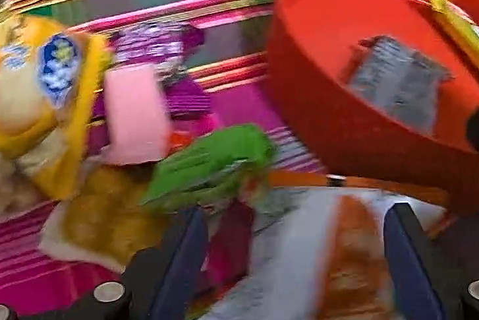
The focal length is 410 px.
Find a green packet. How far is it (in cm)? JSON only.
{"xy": [209, 161], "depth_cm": 14.7}
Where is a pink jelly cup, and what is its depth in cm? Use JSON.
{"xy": [137, 115], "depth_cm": 17.2}
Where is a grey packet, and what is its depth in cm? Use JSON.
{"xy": [394, 79], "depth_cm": 22.5}
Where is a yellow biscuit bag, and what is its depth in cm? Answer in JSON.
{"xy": [18, 76], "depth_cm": 13.7}
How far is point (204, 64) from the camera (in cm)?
25.2
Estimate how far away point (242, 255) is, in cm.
17.4
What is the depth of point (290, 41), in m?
0.20
